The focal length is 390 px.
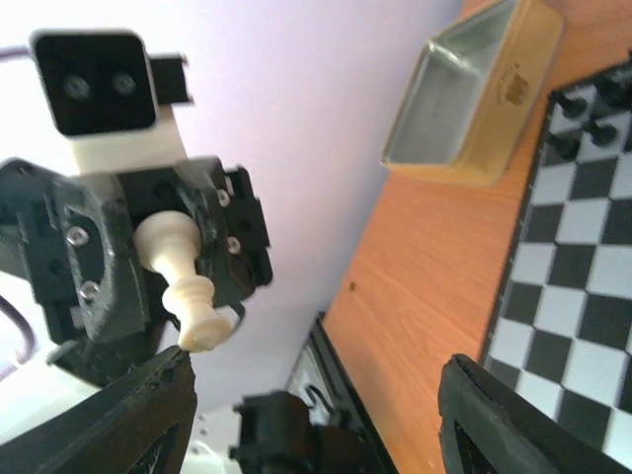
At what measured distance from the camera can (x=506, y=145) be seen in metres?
0.37

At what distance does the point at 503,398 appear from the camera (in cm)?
6.9

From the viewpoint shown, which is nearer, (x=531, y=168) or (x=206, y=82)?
(x=531, y=168)

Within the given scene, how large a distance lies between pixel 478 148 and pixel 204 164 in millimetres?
291

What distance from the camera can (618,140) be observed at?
0.26 meters

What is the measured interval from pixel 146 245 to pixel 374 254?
49.2 cm

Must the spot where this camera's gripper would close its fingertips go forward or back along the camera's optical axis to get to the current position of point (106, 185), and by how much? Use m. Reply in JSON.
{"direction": "forward", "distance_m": 0.025}

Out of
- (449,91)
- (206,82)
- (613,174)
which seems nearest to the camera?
(613,174)

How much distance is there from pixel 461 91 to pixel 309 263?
366 mm

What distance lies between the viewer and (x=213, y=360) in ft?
2.32

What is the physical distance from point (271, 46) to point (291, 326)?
0.48 metres

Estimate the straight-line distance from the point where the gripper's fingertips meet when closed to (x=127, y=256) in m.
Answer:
0.06

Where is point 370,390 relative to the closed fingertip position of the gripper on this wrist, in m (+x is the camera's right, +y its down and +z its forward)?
(0.066, 0.157, 0.376)

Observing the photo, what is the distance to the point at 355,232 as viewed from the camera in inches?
27.46

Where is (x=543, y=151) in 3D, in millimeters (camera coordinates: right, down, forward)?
(192, -70, 322)

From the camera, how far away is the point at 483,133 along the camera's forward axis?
36.3cm

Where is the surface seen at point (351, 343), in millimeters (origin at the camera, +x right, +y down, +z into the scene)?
(51, 156, 557)

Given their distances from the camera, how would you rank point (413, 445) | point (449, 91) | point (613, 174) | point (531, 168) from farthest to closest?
point (449, 91)
point (413, 445)
point (531, 168)
point (613, 174)

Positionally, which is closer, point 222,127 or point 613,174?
point 613,174

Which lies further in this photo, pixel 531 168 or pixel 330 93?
pixel 330 93

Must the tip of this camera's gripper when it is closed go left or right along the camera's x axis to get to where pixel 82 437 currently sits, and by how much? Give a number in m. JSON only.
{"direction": "left", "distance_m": 0.036}

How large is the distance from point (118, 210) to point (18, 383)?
29.6 centimetres

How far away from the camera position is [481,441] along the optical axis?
0.07 meters

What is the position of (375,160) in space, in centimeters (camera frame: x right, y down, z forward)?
(10.4, -13.0, 67.1)

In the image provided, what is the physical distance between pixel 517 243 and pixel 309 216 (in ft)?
1.32

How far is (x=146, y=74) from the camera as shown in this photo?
0.17m

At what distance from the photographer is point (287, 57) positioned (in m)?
0.60
